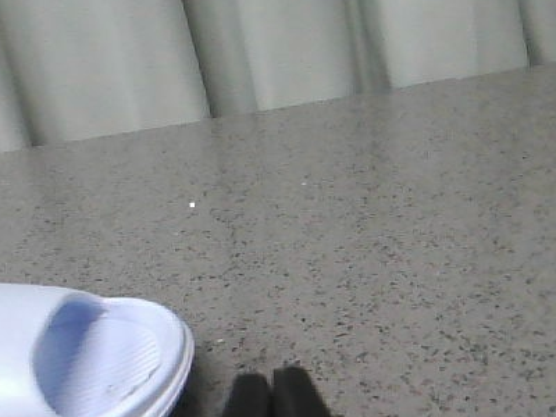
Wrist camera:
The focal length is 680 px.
Which object, pixel (x=24, y=252) or pixel (x=444, y=256), has more distance to the camera?

pixel (x=24, y=252)

Which object, pixel (x=141, y=253) or pixel (x=349, y=363), has more distance to the camera?

pixel (x=141, y=253)

Which object, pixel (x=223, y=344) or pixel (x=471, y=243), has more distance to the camera?

pixel (x=471, y=243)

camera to pixel (x=412, y=298) distance pls
(in meters) Leave out the unit.

0.298

